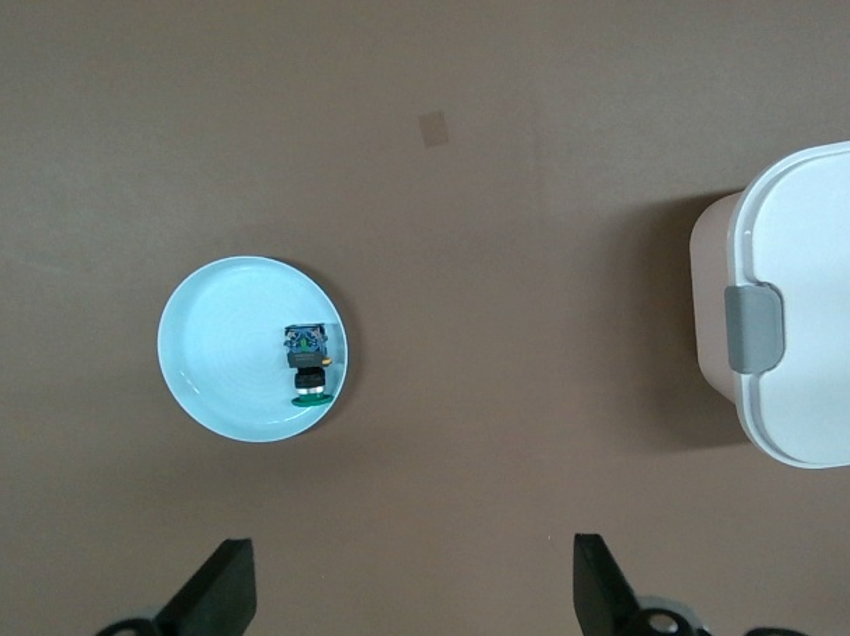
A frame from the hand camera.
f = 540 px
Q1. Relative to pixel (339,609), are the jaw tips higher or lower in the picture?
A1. higher

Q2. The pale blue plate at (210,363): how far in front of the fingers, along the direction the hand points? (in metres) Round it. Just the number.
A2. 0.38

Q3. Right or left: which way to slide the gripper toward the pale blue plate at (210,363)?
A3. left

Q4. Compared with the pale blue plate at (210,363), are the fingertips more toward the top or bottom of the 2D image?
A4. bottom

